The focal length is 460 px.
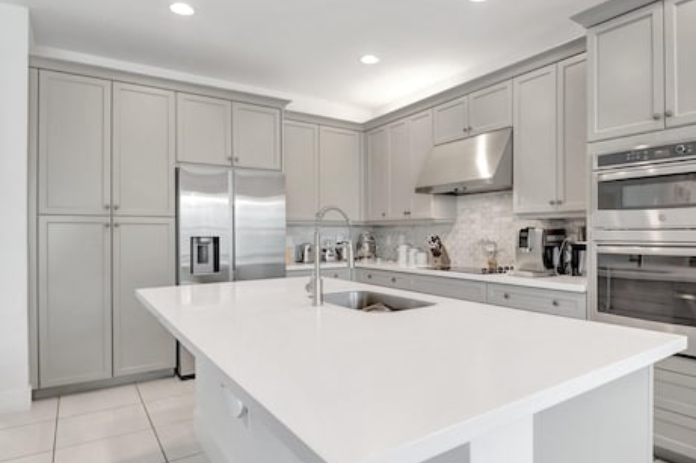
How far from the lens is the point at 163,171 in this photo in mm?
3789

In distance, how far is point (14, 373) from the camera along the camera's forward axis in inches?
125

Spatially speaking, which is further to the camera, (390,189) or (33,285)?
(390,189)

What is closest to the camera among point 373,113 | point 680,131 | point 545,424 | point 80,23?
point 545,424

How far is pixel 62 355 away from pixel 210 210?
146cm

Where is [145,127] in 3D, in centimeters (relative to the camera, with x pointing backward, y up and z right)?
(-373, 82, -157)

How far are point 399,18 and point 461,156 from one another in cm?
118

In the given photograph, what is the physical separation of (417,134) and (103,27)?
258cm

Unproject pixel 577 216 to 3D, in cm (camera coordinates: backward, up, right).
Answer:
(-306, 11, 160)

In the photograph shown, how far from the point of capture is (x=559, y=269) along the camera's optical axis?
316 cm

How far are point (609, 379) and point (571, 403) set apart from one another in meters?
0.19

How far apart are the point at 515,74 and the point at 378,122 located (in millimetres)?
1772

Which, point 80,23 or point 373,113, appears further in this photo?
point 373,113

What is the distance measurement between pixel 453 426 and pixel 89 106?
372 cm

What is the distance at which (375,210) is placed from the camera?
15.9 feet

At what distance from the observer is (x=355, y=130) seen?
16.4ft

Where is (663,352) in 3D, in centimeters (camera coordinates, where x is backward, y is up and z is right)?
(-116, -32, 85)

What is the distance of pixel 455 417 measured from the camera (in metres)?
0.75

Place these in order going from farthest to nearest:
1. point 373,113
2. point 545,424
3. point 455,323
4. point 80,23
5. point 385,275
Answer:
point 373,113
point 385,275
point 80,23
point 455,323
point 545,424

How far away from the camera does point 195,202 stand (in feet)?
12.6

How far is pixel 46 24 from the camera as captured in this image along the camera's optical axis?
3291mm

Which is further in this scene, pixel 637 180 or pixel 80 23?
pixel 80 23

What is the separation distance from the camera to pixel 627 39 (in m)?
2.27
